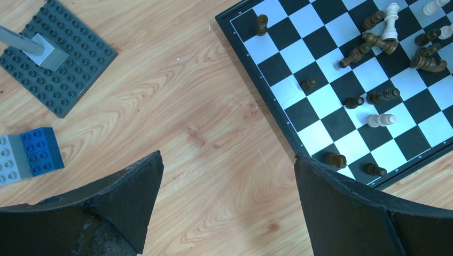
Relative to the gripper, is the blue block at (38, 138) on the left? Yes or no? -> yes
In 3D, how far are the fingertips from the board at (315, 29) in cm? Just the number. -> 25.1
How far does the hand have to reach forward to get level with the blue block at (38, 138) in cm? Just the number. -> 11.2
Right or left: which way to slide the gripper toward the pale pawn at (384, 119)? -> right
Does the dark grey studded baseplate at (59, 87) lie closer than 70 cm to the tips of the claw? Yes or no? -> yes
